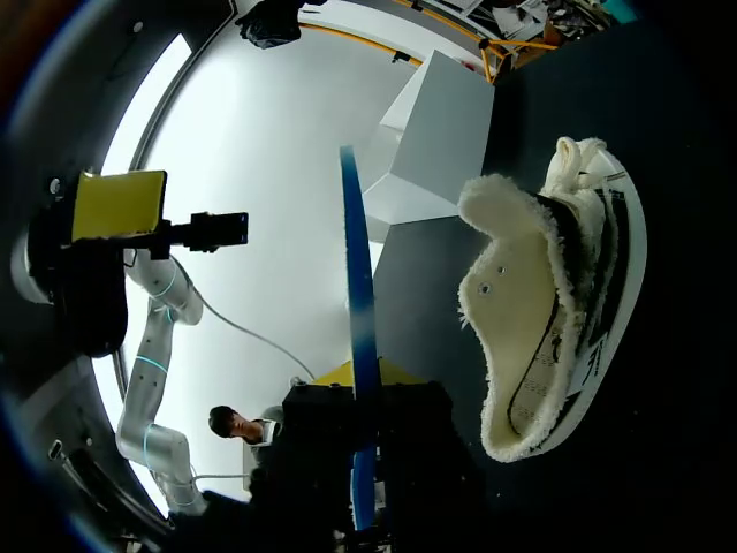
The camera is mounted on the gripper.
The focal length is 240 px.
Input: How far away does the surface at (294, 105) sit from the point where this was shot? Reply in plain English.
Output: The camera is 4.2 ft from the surface at (294, 105).
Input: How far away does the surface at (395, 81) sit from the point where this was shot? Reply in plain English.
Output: The camera is 4.4 ft from the surface at (395, 81).
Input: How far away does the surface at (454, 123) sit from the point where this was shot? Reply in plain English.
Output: The camera is 1.0 ft from the surface at (454, 123).
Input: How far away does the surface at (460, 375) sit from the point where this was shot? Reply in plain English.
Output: The camera is 0.9 ft from the surface at (460, 375).
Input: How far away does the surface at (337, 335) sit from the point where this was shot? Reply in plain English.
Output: The camera is 5.4 ft from the surface at (337, 335).
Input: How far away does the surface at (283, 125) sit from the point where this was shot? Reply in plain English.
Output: The camera is 4.3 ft from the surface at (283, 125).
